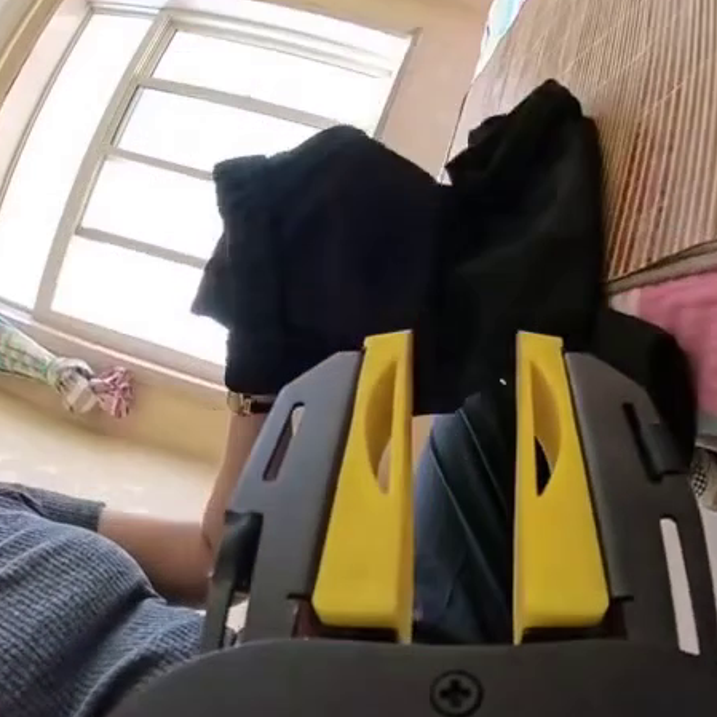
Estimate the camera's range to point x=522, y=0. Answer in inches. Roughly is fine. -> About 32 in
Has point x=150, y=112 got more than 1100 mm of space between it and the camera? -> Yes
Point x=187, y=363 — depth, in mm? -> About 1993 mm
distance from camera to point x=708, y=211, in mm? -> About 167 mm
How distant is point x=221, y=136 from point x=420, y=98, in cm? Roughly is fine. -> About 95 cm
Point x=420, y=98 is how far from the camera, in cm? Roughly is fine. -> About 172 cm
